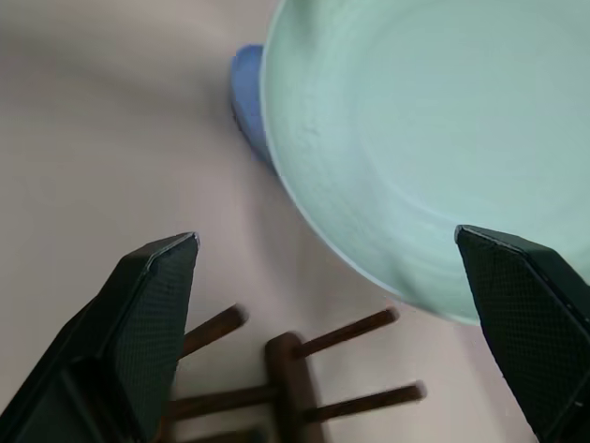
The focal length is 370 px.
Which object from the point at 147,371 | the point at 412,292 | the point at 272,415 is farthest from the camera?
the point at 272,415

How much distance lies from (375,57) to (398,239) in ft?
0.30

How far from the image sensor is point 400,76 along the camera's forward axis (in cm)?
18.3

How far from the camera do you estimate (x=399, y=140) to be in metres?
0.18

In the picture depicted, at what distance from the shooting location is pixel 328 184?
167 millimetres

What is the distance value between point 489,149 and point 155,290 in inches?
6.34

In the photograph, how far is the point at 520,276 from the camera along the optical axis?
7.5 cm

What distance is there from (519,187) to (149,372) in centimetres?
17.0

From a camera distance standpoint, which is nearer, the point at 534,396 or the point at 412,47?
the point at 534,396

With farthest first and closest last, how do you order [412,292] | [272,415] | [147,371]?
[272,415]
[412,292]
[147,371]

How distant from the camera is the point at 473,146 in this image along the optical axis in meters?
0.17

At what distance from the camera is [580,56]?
0.558 ft

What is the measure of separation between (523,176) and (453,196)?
32 millimetres

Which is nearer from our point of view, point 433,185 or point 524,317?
point 524,317

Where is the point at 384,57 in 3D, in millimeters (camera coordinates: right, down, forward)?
(45, -82, 185)

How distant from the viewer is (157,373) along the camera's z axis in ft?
0.24

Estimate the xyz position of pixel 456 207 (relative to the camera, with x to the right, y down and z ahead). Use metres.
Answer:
(0.075, -0.007, 0.171)

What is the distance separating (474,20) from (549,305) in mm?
164

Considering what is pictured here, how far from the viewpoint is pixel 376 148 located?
180 millimetres

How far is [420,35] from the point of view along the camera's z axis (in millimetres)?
182

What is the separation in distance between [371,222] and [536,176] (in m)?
0.08

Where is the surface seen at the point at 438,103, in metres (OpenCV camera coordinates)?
(0.069, -0.057, 0.177)

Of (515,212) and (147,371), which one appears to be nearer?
(147,371)
